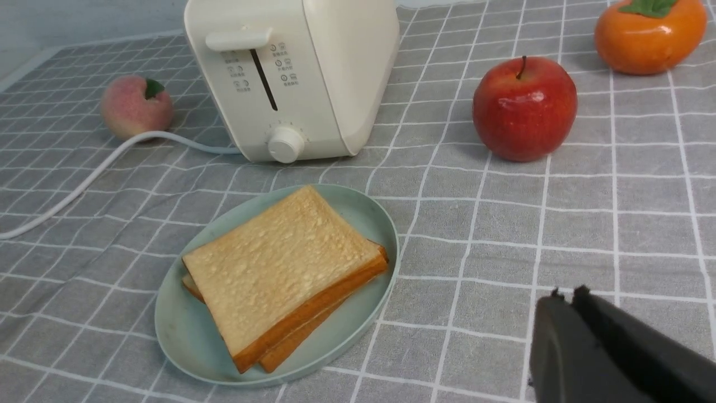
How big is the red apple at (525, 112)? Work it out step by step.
Actual size ≈ 8.1 cm
Endpoints: (525, 56), (525, 162)
Size in pixels = 162 - 56 = 106 px
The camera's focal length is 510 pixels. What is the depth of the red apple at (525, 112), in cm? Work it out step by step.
Distance = focal length * actual size / size in pixels = 510 * 8.1 / 106 = 39.0 cm
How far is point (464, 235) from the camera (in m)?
0.380
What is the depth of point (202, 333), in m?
0.370
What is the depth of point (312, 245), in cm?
36.2
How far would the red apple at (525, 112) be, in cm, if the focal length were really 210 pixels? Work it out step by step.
Distance = focal length * actual size / size in pixels = 210 * 8.1 / 106 = 16.0 cm
